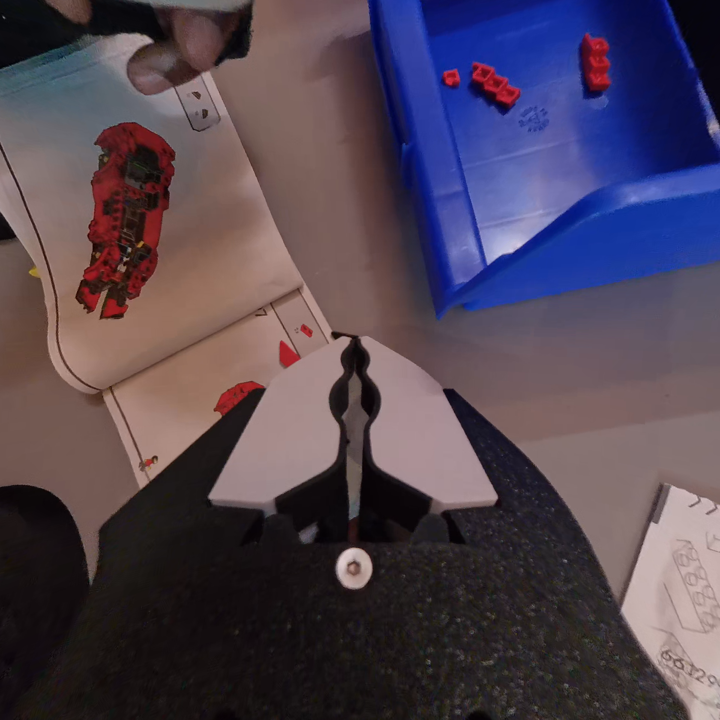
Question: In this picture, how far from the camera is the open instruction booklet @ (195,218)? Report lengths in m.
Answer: approximately 0.161 m

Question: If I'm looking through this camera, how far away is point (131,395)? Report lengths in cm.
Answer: approximately 16.4 cm

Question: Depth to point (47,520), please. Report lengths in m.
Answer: approximately 0.152 m

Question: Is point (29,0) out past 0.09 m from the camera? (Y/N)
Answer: Y

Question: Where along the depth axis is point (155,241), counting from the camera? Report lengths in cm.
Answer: approximately 15.9 cm

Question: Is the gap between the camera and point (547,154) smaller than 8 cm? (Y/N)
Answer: N

